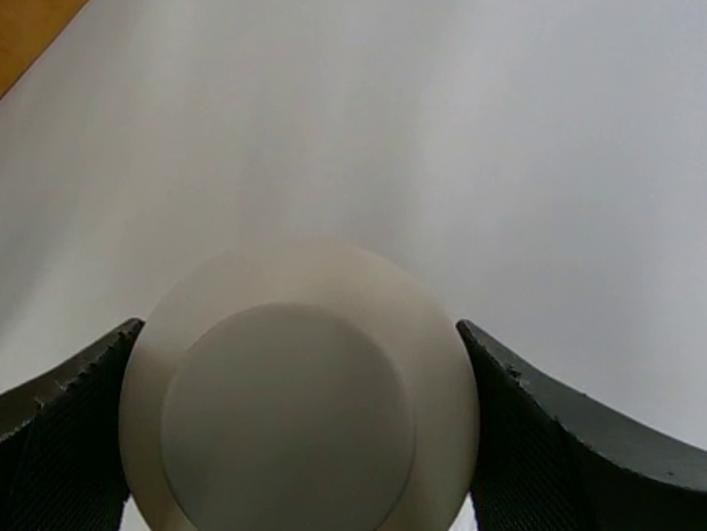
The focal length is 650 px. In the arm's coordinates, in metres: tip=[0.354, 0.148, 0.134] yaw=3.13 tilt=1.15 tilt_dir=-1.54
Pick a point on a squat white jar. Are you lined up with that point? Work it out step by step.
Squat white jar: pixel (295, 441)
Where the gripper would land if lowered vertically: (299, 334)
Gap right in the image ≈ 0.004 m
Gap up in the image ≈ -0.023 m
Image right, in the arm's axes = (cos(yaw), sin(yaw)) = (cos(3.13), sin(3.13)) = (-1.000, 0.012)
Image up, in the arm's axes = (-sin(yaw), cos(yaw)) = (-0.012, -1.000)
Move = gap right × image right + gap up × image up = 0.004 × (-1.000, 0.012) + (-0.023) × (-0.012, -1.000) = (-0.004, 0.023) m
Goal = tip + move = (0.354, 0.148) + (-0.004, 0.023) = (0.350, 0.171) m
Length of the move = √((-0.004)² + 0.023²) = 0.023 m
Lined up (within 0.02 m)? 0.023 ≥ 0.02, so no
